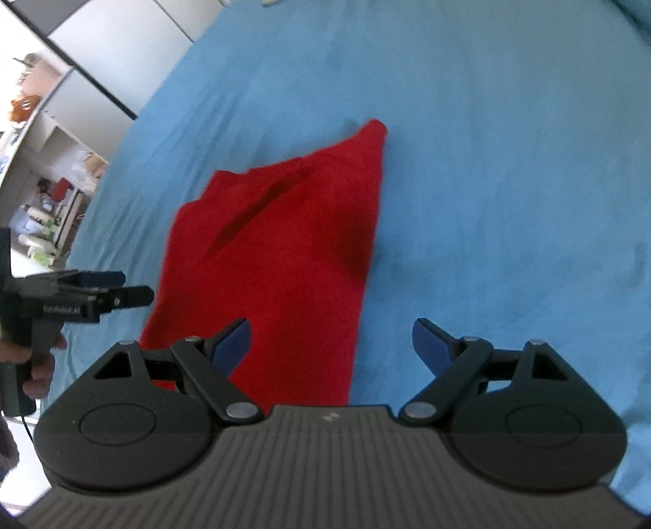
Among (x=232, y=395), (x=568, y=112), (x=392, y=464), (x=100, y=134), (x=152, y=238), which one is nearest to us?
(x=392, y=464)

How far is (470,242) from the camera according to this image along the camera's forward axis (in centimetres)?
19.1

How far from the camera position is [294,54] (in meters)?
0.42

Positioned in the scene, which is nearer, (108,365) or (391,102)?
(108,365)

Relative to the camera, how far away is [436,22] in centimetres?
32.0

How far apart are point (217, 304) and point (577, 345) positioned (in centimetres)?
25.9

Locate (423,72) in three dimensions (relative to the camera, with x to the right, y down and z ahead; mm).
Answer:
(104, -210, 283)

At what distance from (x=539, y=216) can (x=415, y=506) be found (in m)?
0.21

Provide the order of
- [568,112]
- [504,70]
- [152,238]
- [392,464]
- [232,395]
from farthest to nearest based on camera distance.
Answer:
1. [152,238]
2. [504,70]
3. [568,112]
4. [232,395]
5. [392,464]

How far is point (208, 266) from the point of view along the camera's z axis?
0.841 feet

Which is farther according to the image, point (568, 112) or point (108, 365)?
point (568, 112)

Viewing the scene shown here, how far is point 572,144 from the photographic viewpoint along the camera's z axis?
0.586 feet

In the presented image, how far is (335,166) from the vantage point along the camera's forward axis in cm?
25.5

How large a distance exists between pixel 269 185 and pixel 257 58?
1.258 ft

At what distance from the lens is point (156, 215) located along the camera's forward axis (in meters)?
0.38

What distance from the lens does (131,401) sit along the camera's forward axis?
5.3 centimetres

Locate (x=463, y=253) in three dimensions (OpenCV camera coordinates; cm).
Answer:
(8.9, -0.3, 19.0)

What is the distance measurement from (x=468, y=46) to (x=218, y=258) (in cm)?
37.6

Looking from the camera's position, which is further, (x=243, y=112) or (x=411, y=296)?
(x=243, y=112)

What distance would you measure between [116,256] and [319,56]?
443 millimetres

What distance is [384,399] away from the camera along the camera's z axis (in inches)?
6.78

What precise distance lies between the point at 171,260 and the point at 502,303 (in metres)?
0.28

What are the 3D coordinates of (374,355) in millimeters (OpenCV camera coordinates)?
(28, 62, 187)
